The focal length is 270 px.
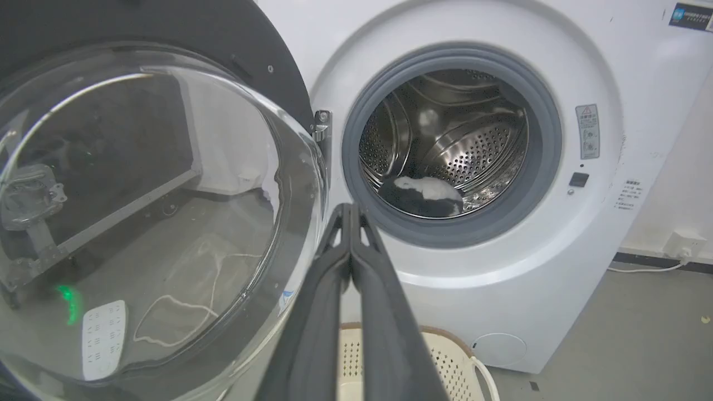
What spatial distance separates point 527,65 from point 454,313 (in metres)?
0.463

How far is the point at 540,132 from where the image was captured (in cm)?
39.8

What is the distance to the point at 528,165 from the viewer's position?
445mm

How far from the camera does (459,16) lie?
354 millimetres

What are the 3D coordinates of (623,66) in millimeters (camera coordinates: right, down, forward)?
(346, -166, 330)

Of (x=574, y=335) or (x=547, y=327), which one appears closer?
(x=547, y=327)

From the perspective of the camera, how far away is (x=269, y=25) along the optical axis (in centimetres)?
29.1

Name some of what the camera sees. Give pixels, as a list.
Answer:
- glass bowl (167, 184)
- hinge (320, 120)

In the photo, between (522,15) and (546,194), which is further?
(546,194)

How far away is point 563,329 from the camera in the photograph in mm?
520

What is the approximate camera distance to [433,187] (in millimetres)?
658

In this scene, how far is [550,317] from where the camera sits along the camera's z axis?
1.683 feet

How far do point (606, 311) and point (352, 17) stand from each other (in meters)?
1.067

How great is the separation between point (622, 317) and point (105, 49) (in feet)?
4.042

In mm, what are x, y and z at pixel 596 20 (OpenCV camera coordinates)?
(298, -217, 317)

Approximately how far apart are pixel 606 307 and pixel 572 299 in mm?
518

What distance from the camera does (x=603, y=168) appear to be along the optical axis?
1.300ft

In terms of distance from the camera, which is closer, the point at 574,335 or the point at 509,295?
the point at 509,295
